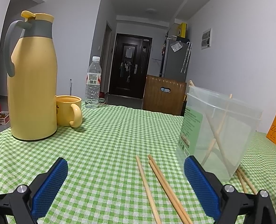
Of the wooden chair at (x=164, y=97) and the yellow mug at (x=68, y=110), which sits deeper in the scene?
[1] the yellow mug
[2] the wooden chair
2
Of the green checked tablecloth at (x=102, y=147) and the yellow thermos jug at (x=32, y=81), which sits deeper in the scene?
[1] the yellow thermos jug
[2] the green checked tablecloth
2
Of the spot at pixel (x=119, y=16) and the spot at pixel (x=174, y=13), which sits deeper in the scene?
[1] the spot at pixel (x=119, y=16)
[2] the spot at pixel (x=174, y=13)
1
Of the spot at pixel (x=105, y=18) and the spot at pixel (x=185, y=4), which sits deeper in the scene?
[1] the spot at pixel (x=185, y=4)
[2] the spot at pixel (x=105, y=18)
2
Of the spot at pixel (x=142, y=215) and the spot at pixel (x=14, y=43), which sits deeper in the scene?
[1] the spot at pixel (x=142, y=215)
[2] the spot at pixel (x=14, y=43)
2
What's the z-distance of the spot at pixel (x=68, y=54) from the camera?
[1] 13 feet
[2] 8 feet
2
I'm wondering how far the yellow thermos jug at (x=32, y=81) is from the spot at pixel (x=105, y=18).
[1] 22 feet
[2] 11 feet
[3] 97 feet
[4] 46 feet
2
